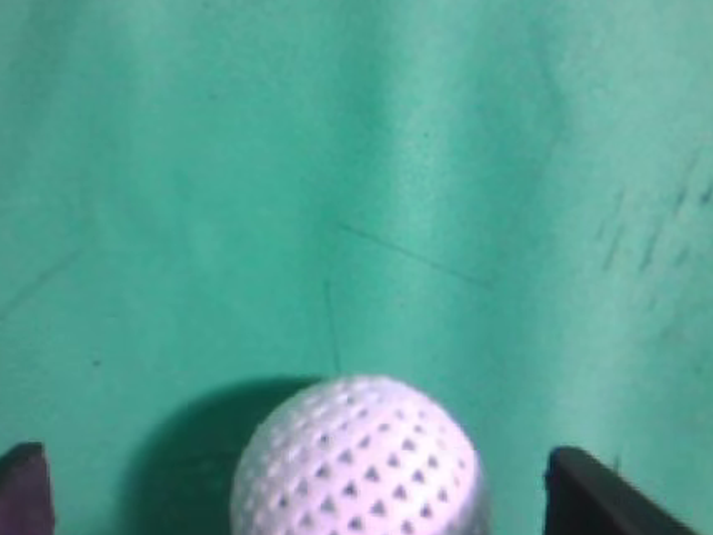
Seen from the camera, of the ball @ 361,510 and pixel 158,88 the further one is pixel 158,88.
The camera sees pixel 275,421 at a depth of 13.0cm.
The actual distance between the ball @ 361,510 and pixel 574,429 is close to 5.8cm.
